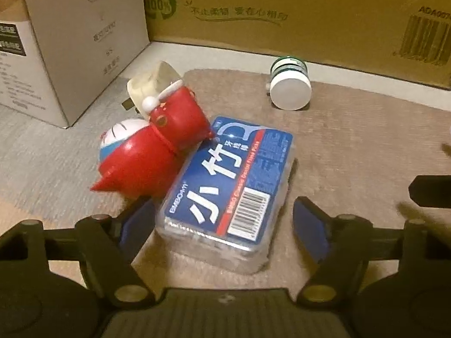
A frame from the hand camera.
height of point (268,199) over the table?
Around 2.9 centimeters
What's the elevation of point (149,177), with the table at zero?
Around 3.4 centimeters
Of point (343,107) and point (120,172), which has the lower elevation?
Point (343,107)
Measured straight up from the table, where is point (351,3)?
Around 6.6 centimeters
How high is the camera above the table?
Around 16.1 centimeters
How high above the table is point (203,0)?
Around 4.8 centimeters
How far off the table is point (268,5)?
Around 5.0 centimeters
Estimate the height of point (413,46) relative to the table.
Around 3.9 centimeters
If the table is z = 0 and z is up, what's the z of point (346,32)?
Around 3.7 centimeters
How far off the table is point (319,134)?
Around 0.0 centimeters
